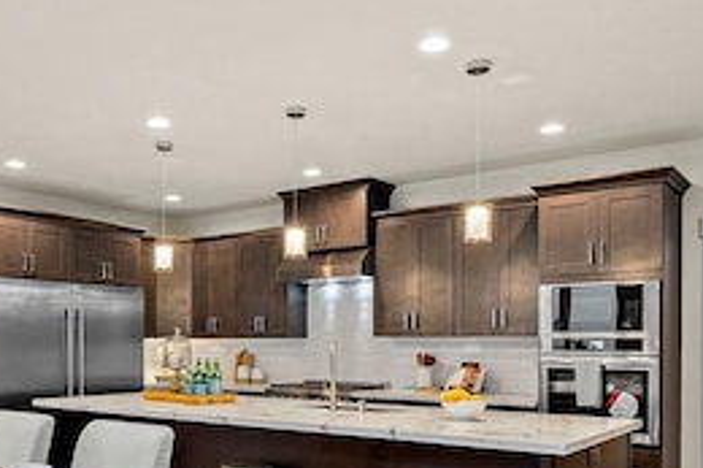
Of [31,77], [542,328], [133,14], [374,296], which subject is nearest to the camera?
[133,14]

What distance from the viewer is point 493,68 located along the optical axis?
13.5ft

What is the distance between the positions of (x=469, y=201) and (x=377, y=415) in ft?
9.70

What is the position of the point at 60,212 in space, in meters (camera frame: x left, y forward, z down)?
(2.77, 7.13, -0.19)

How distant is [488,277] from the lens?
5939 mm

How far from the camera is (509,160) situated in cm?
612

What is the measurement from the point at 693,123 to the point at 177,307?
4683 millimetres

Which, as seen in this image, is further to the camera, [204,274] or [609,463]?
[204,274]

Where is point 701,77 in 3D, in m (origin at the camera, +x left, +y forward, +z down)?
(-1.76, 4.37, -0.76)

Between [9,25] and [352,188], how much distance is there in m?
3.64

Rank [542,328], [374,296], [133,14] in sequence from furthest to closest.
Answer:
1. [374,296]
2. [542,328]
3. [133,14]

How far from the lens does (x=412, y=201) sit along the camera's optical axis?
22.2 feet

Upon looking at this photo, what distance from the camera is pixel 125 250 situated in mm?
6764

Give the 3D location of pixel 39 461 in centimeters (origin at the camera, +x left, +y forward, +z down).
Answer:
(141, 321, 102)

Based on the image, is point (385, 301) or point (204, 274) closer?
point (385, 301)

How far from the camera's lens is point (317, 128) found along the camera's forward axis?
5.12m

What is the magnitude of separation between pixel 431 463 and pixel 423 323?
270cm

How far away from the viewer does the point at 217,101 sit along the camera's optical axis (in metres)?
4.50

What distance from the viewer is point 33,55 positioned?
369 cm

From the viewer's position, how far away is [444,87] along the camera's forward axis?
4398 millimetres

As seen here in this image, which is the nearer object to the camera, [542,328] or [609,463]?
[609,463]

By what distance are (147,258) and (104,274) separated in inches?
31.5

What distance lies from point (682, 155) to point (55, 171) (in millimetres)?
4603
